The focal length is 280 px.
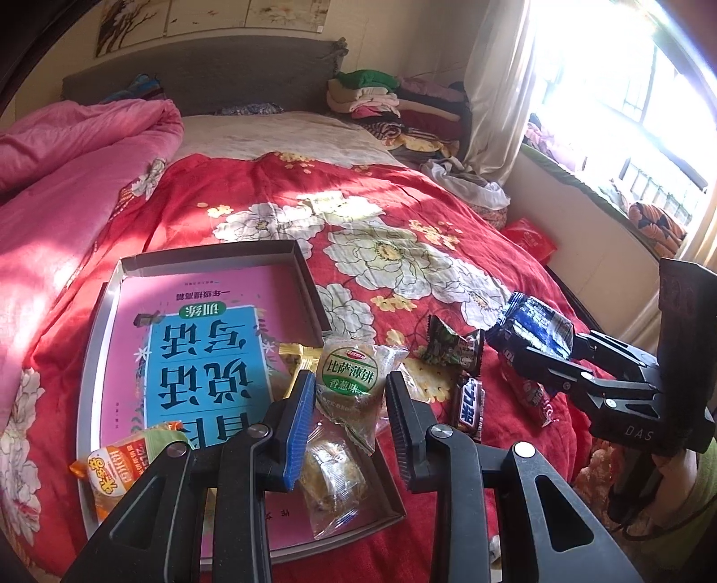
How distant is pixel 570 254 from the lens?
4.042 feet

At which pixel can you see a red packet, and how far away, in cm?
(531, 397), 23.8 cm

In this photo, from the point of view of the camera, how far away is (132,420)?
0.16 m

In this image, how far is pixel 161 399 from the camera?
0.585 feet

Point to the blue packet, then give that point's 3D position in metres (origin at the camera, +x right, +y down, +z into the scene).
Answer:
(533, 324), at (0.119, 0.012, 0.155)

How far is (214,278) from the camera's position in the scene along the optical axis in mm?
282

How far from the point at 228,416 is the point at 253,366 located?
5.0 centimetres

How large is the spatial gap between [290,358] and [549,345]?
18.5cm

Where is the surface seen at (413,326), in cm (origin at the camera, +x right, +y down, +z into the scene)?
(6.4, 2.0, 28.8)

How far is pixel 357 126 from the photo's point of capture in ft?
4.49

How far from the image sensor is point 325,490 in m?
0.14

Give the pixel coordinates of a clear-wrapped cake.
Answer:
(331, 479)

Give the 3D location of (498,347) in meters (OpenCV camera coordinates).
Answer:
(0.092, 0.025, 0.157)

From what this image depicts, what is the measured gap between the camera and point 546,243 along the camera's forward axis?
1.29 meters

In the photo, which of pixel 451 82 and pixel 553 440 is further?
pixel 451 82

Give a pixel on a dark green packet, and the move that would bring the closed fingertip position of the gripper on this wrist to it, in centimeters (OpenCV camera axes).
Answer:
(450,345), offset (9.5, 0.2, 12.6)

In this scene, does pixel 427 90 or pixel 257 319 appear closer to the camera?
pixel 257 319

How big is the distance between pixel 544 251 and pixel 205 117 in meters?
2.09

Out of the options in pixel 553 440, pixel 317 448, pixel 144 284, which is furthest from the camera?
pixel 144 284

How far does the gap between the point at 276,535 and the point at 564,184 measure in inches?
73.21

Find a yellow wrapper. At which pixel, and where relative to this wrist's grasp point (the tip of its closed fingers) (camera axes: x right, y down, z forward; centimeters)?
(298, 354), offset (-4.1, 0.0, 7.3)

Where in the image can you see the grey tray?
[97,341]

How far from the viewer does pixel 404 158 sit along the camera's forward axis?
4.879 ft
